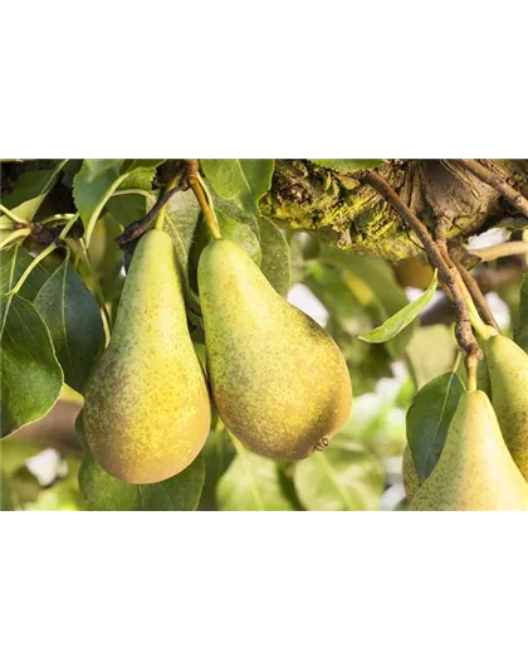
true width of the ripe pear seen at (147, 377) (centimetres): 4.9
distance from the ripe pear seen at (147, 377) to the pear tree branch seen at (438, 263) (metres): 0.152
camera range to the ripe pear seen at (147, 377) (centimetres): 68.9
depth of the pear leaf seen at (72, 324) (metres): 0.746
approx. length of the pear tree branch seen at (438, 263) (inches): 4.1
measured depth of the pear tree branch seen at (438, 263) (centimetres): 74.1
